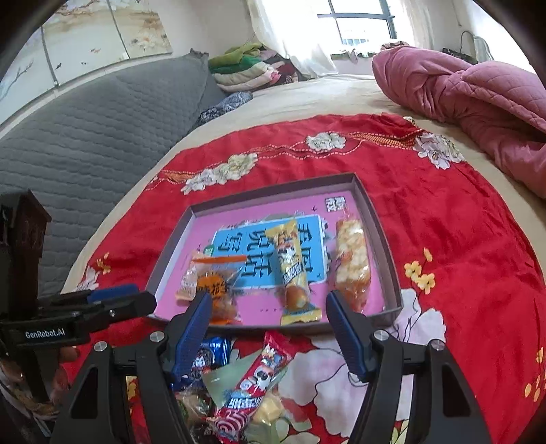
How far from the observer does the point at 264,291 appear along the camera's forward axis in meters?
0.235

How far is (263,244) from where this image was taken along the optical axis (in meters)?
0.288

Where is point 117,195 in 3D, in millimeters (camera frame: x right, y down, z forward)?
(-589, -167, 637)

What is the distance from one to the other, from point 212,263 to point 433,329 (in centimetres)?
24.6

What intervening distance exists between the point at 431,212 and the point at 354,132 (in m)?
0.306

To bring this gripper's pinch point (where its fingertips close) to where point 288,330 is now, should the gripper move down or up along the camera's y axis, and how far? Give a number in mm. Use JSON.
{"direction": "down", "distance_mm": 45}

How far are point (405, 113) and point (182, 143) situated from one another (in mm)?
929

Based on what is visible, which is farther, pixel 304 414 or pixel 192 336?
pixel 304 414

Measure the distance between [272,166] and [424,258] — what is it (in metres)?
0.331

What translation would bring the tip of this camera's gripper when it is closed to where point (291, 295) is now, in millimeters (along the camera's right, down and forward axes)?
(19, 17, 65)

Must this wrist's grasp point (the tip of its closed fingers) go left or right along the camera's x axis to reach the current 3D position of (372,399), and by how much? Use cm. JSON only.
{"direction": "right", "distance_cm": 3.0}

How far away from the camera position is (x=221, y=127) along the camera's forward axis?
0.826m

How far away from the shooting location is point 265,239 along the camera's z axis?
0.962 feet

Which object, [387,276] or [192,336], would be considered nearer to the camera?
[192,336]

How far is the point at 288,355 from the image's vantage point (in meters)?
0.170

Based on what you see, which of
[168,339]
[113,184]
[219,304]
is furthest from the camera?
[113,184]

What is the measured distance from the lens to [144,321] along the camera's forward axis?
0.763 feet

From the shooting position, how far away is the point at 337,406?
129 millimetres

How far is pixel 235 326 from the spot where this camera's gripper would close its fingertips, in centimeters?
7.6

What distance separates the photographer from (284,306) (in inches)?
8.46

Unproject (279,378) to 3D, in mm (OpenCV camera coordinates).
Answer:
(8, 129, 164)

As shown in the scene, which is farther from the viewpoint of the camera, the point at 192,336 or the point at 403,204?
the point at 403,204

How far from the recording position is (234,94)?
3.964 feet

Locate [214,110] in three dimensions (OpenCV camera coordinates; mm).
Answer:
(-339, -770, 1059)

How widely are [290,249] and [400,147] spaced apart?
1.170 ft

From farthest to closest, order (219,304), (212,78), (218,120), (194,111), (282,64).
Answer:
(282,64), (212,78), (194,111), (218,120), (219,304)

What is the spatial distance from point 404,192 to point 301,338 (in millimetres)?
253
